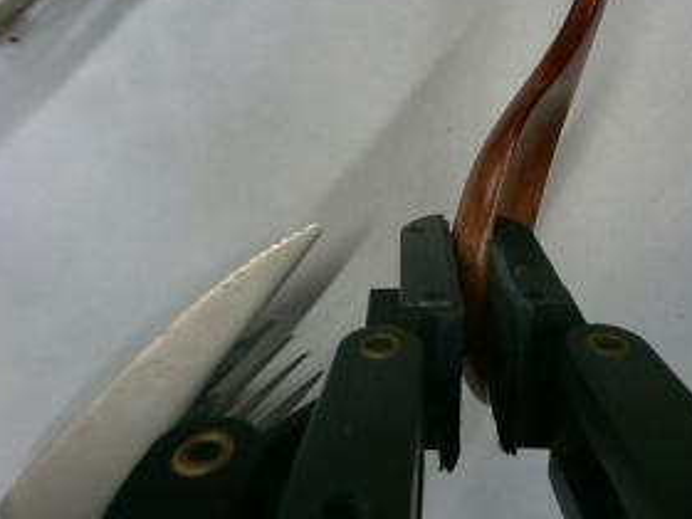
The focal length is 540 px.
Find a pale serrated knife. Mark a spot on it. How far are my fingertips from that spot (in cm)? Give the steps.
Where the fingertips would meet: pixel (462, 258), depth ≈ 11.4 cm
Pale serrated knife: pixel (65, 488), depth ≈ 12.3 cm
Ahead = object depth - fingertip depth = 12.3 - 11.4 = 0.9 cm
Right of the fingertips ≈ -9.1 cm
Down from the fingertips ≈ 5.4 cm
Distance = √(ahead² + right² + down²) = √(0.9² + (-9.1)² + 5.4²) = 10.6 cm
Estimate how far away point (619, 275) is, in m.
0.152
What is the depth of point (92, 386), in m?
0.141
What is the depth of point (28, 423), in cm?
13.9
